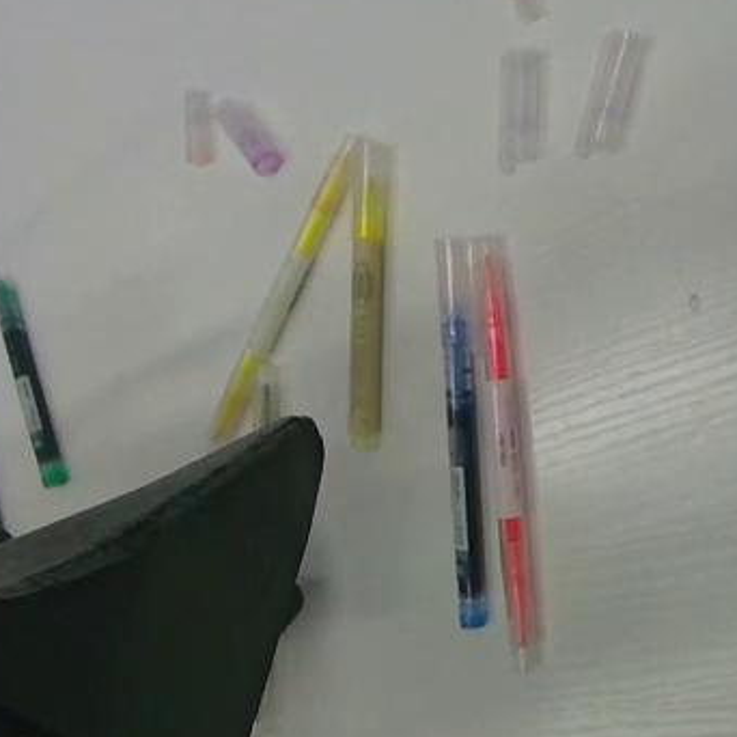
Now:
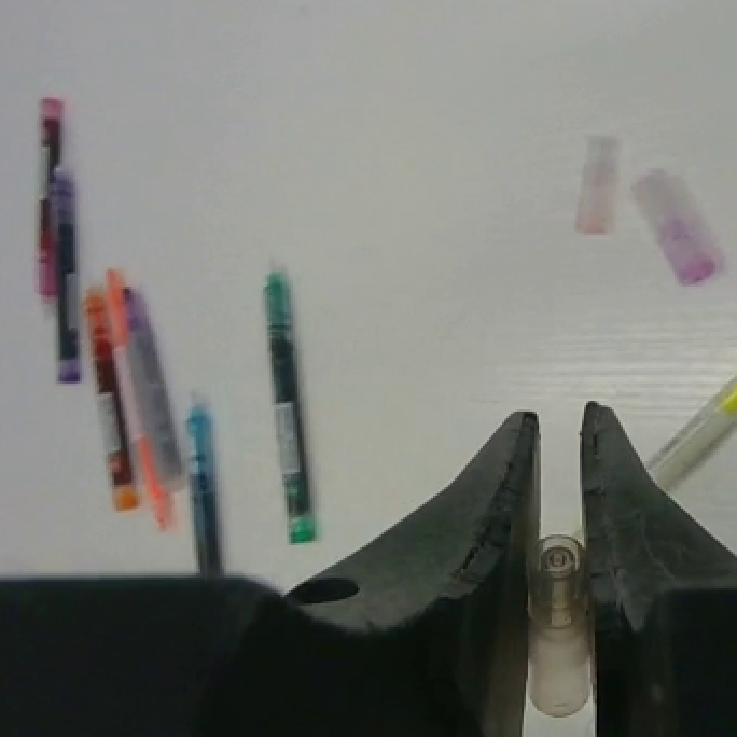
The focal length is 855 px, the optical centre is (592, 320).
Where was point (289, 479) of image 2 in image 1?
[35, 435]
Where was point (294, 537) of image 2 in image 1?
[46, 482]
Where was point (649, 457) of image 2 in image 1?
[261, 308]
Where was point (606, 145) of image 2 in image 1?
[200, 97]
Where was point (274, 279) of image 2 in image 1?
[0, 283]
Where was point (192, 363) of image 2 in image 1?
out of view
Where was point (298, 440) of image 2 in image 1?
[38, 403]
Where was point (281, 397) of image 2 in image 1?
[18, 373]
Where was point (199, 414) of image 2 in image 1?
out of view
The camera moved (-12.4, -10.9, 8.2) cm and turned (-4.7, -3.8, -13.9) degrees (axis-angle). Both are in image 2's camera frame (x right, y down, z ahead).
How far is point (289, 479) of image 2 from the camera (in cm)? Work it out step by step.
Same point in image 1: (35, 435)
Lens distortion: too large to triangulate
Depth by eye ≈ 35.3 cm
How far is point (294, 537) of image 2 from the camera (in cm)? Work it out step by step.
Same point in image 1: (46, 482)
Lens distortion: too large to triangulate
Depth by eye ≈ 35.2 cm
